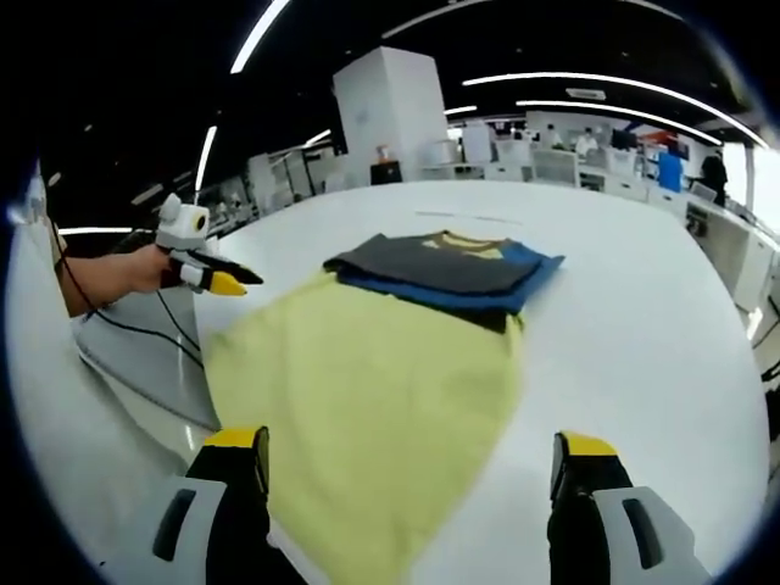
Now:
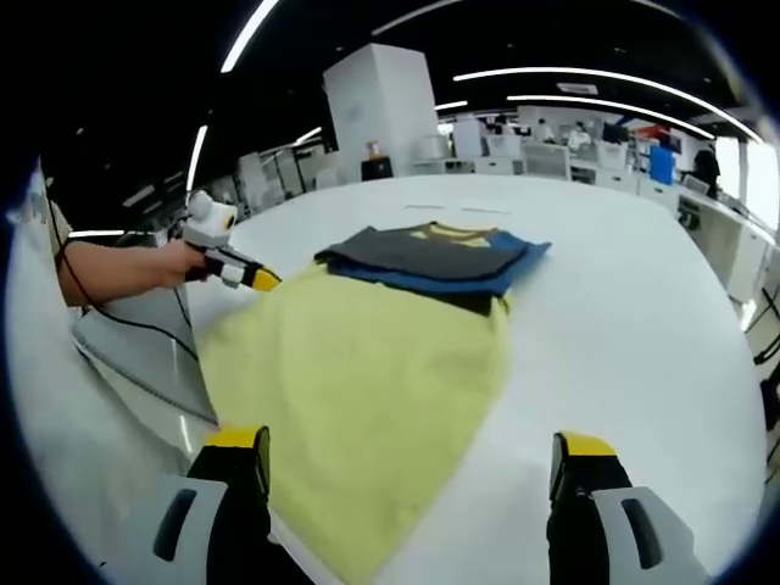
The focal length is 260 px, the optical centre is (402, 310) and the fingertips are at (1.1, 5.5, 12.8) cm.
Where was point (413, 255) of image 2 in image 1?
[425, 266]
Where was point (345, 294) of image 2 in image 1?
[355, 305]
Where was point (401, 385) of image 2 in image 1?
[412, 404]
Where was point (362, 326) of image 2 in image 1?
[372, 340]
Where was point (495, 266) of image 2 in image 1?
[509, 280]
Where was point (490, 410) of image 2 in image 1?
[504, 431]
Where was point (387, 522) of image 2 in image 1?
[395, 542]
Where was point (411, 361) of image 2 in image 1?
[423, 379]
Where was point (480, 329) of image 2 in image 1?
[495, 347]
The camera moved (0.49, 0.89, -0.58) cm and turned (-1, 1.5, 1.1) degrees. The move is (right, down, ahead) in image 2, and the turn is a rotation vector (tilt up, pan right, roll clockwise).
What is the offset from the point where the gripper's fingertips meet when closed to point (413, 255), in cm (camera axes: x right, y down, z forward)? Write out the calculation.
In image 1: (425, 266)
Lens distortion: small
With the camera's turn undone = (425, 266) rotated by (1, -1.5, -1.1) degrees = (417, 261)
Parallax in y = 261 - 255 = 6 px, too small to triangulate
Depth by eye ≈ 32.8 cm
Right of the camera ≈ 1.4 cm
Down from the camera ≈ -7.2 cm
Offset = (right, down, depth) - fingertips = (1.4, -7.2, 32.8) - (1.1, 5.5, 12.8) = (0.3, -12.7, 20.0) cm
Between the fingers? no
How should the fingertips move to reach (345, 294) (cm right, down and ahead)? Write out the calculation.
In image 1: (355, 305)
Lens distortion: small
With the camera's turn undone = (355, 305) rotated by (1, -1.5, -1.1) degrees = (348, 301)
Parallax in y = 301 - 294 = 7 px, too small to triangulate
Depth by eye ≈ 29.3 cm
Right of the camera ≈ -6.6 cm
Down from the camera ≈ -1.9 cm
Offset = (right, down, depth) - fingertips = (-6.6, -1.9, 29.3) - (1.1, 5.5, 12.8) = (-7.7, -7.4, 16.5) cm
Between the fingers? no
